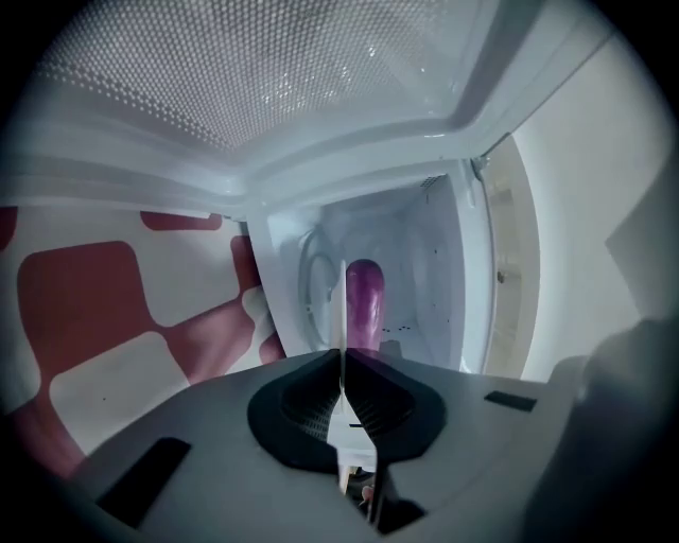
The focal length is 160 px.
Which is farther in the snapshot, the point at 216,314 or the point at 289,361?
the point at 216,314

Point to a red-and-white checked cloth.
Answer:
(96, 308)

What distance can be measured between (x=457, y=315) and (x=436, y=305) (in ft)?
0.463

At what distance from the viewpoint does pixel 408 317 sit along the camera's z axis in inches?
15.36

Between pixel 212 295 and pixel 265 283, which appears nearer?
pixel 212 295

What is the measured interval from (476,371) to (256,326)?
0.870ft

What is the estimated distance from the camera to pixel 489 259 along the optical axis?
0.116 m

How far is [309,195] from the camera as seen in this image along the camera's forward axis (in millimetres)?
133

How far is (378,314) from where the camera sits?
136 millimetres

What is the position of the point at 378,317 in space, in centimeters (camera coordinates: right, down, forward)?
(3.4, 4.2, 13.6)

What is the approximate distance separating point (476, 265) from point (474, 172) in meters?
0.084

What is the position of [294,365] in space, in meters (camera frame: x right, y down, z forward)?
(-0.026, 0.055, 0.082)

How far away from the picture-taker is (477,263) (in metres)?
0.120

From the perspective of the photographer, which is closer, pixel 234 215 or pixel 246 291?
pixel 234 215

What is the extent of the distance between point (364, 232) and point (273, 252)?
0.260m

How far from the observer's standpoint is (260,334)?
6.53 inches

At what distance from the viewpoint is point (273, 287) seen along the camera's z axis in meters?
0.161

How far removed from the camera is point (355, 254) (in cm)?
38.5
